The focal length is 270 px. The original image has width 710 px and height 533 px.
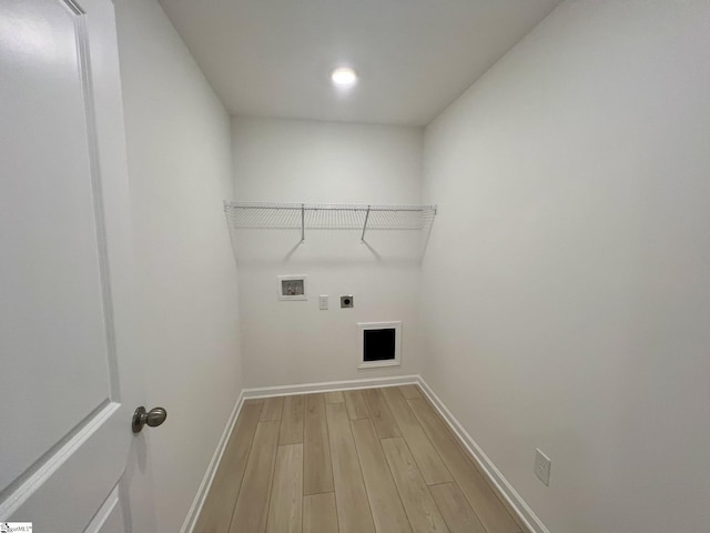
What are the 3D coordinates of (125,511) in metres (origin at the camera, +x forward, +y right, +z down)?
(0.65, -0.55, 0.59)

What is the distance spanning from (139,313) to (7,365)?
1.23ft

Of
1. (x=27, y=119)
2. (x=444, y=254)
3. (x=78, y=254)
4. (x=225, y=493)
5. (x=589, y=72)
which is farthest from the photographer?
(x=444, y=254)

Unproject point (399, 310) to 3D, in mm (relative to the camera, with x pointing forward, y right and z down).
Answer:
(2512, 417, 407)

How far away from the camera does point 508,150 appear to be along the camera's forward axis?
4.67 feet

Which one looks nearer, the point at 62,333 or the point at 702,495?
the point at 62,333

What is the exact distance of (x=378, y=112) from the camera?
207 centimetres

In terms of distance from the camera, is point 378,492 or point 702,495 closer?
point 702,495

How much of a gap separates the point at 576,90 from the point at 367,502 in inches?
83.5

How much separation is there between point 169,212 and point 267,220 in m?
1.11

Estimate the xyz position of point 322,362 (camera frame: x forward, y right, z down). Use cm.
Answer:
(244, -30, 87)

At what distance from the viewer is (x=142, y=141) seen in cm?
97

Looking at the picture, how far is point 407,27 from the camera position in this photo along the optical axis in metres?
1.23

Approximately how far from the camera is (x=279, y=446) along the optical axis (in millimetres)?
1821

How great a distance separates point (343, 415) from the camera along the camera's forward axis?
6.97 ft

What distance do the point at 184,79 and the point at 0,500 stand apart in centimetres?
159

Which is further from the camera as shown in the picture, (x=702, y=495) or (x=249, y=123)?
(x=249, y=123)

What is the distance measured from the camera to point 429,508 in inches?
55.0

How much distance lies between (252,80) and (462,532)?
8.75 ft

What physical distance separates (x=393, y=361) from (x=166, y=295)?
6.53 feet

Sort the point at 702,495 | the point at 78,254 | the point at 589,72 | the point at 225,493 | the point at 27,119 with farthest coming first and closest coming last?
1. the point at 225,493
2. the point at 589,72
3. the point at 702,495
4. the point at 78,254
5. the point at 27,119

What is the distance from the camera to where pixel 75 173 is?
532 millimetres

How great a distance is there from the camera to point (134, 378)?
0.72 m
